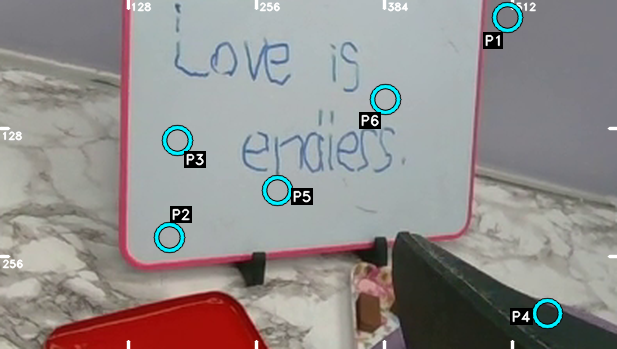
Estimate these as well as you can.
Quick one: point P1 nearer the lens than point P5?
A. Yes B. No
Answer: B
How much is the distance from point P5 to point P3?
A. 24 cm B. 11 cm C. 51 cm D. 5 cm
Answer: B
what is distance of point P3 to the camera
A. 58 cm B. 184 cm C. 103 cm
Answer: A
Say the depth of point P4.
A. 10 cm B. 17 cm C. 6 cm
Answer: A
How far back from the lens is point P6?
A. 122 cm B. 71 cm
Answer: B
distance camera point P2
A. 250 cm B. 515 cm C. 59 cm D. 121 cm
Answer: C
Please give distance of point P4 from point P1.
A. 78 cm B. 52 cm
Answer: A
